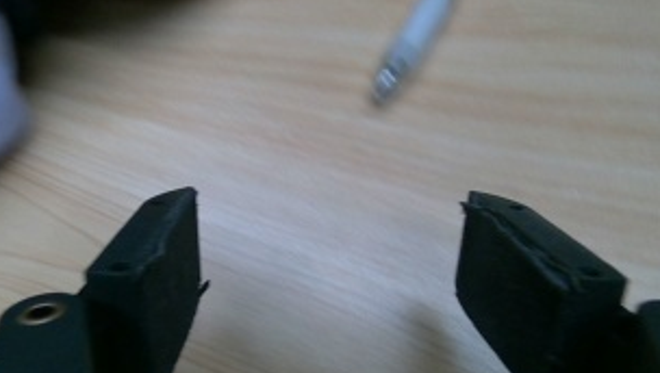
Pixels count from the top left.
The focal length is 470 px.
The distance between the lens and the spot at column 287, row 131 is 0.148 m.
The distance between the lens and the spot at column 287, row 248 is 0.125 m.
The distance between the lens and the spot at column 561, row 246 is 0.076 m.
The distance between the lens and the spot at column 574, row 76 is 0.166 m.
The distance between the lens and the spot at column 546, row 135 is 0.151 m.
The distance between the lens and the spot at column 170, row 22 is 0.177 m.
